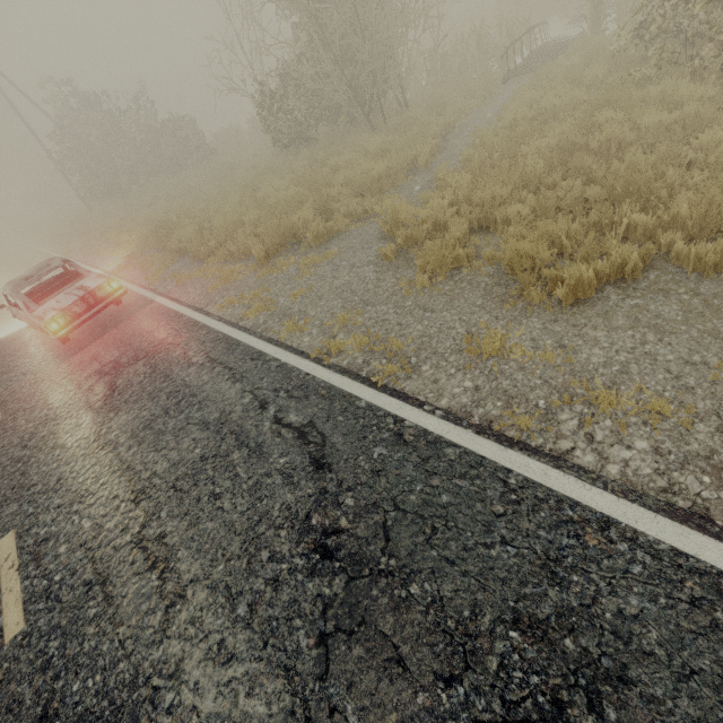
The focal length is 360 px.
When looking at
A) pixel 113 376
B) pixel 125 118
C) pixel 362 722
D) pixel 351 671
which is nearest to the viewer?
pixel 362 722

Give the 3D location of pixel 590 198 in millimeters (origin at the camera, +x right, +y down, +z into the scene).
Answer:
(3426, -2445, 5414)

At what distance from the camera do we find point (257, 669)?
2367mm

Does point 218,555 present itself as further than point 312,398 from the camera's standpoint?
No

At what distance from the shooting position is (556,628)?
6.75 feet

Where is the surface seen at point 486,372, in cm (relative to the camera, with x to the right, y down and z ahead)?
(133, 11, 384)

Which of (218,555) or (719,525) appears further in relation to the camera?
(218,555)

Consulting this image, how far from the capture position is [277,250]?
841cm

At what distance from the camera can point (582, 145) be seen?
643 cm

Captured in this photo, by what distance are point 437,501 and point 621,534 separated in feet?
3.89

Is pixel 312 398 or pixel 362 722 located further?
pixel 312 398

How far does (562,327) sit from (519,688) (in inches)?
126

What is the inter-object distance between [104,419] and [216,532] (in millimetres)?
3246

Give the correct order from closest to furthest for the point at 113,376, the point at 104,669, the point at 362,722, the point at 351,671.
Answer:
the point at 362,722 < the point at 351,671 < the point at 104,669 < the point at 113,376

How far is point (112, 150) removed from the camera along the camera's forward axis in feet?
77.6

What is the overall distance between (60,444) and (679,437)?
7.18m

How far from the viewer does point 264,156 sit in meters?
18.2

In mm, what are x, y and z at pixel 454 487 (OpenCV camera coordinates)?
(740, 1000, 2871)

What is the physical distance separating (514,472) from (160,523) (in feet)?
10.8

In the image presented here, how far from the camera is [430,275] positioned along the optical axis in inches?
211

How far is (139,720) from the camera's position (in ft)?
7.80

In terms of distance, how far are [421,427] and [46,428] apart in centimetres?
593
